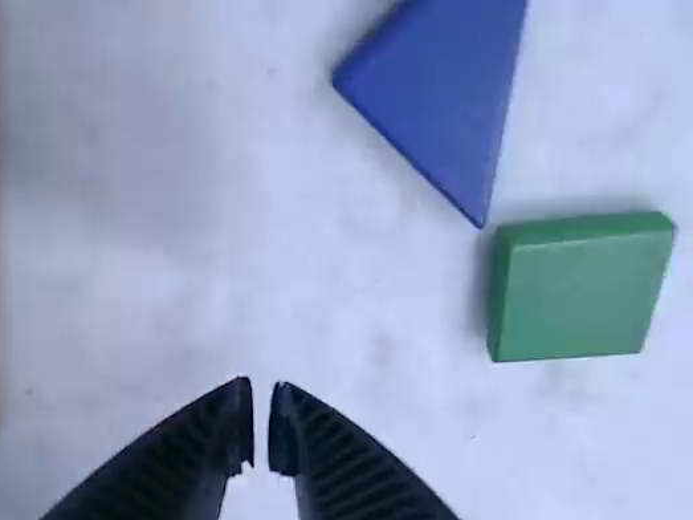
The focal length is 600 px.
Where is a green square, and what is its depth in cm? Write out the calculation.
Pixel: (575, 285)
Edge pixels: (576, 215), (584, 356)
Size in pixels = √((584 − 576)² + (356 − 215)²) = 141 px
Real size ≈ 3.4 cm
Depth = focal length × real size / size in pixels = 600 × 3.4 / 141 = 14.5 cm
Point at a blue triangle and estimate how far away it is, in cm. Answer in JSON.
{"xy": [441, 86], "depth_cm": 11.2}
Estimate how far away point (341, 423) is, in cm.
11.4
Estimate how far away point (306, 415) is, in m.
0.117
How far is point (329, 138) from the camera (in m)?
0.127
